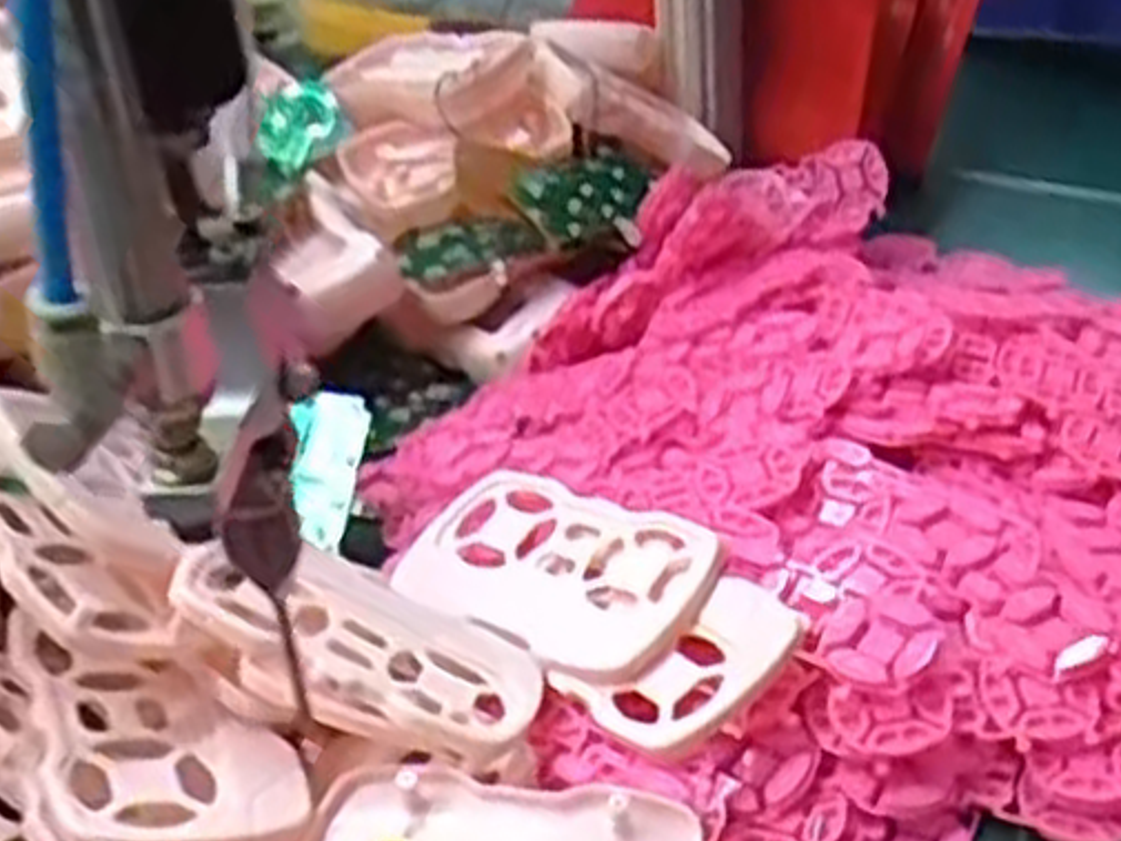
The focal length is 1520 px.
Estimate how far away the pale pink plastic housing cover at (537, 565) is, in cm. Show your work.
Edges: (416, 537), (697, 617)
Actual size: about 7.9 cm
Size in the image = sqrt((697 - 416)^2 + (617 - 537)^2) = 292 px
Depth = focal length * actual size / size in the image = 1520 * 7.9 / 292 = 41.1 cm
